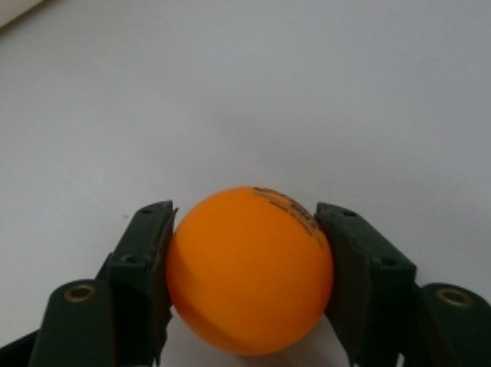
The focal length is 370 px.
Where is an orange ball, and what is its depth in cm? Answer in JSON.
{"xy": [248, 269], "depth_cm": 6.7}
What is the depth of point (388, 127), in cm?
14.4
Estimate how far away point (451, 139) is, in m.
0.139
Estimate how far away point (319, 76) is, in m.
0.160
